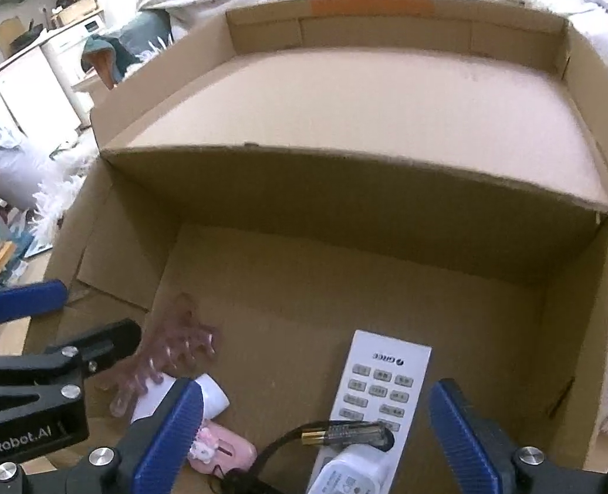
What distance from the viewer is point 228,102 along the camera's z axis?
0.20 meters

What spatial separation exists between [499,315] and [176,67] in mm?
290

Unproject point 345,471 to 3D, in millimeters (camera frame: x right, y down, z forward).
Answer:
(16, 91, 127)

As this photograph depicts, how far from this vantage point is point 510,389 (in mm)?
168

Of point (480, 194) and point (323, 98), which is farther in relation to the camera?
point (323, 98)

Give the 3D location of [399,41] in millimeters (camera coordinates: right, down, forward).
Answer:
(72, -163, 243)

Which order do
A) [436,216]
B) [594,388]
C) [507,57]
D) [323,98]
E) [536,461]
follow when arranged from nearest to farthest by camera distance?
[536,461], [594,388], [436,216], [323,98], [507,57]

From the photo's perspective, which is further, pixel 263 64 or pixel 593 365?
pixel 263 64

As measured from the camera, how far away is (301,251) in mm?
244

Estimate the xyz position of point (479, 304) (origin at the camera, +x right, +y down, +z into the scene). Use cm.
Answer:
(10.3, 3.2, 19.3)

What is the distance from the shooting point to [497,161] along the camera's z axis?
4.84 inches

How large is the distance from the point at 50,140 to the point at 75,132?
0.21 metres

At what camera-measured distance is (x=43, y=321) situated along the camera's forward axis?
178 mm

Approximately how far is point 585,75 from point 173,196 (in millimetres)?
278

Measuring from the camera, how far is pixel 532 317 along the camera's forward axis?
0.18 meters

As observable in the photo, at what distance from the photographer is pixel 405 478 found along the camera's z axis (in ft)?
0.54

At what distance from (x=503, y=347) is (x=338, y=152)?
0.14 m

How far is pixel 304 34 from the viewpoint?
0.27 m

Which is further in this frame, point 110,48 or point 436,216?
point 110,48

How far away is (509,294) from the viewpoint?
189 mm

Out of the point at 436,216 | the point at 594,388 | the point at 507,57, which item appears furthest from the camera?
the point at 507,57

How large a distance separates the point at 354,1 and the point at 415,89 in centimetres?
12.7

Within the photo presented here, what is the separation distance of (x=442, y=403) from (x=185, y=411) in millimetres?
75
